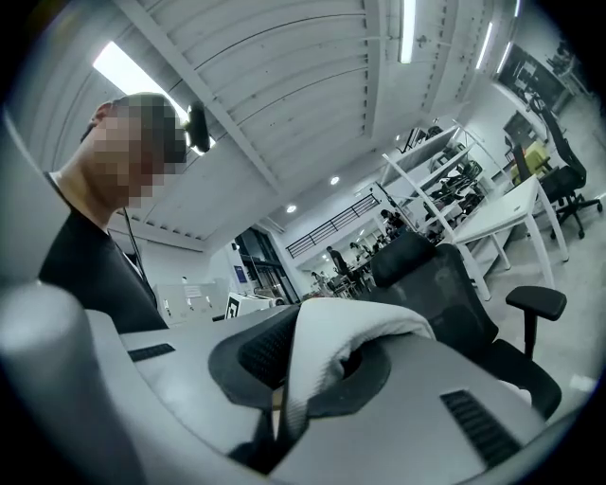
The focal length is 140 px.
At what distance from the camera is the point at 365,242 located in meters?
4.542

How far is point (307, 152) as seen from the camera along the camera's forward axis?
212.9 centimetres

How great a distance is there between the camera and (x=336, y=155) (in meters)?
2.304

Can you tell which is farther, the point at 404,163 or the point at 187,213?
the point at 187,213

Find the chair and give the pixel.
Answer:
(440, 284)

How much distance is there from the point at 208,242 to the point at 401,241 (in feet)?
10.146

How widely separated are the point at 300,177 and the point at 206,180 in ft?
4.792

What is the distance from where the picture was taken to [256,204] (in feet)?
7.988

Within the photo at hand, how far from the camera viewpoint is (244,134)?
1389 mm

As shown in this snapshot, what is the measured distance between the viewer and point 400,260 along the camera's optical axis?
0.667 metres

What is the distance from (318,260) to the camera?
4.679 m

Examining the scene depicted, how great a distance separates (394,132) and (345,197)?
271.8 cm

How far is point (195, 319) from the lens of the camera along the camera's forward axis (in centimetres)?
126.6

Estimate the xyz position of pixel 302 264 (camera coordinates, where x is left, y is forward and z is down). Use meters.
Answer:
(0.065, 4.712, 0.954)

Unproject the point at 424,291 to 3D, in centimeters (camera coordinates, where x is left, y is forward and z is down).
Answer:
(-60.8, 57.1, 27.9)

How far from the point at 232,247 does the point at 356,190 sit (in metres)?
4.401

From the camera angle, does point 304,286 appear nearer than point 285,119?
No

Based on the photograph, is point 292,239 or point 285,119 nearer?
point 285,119
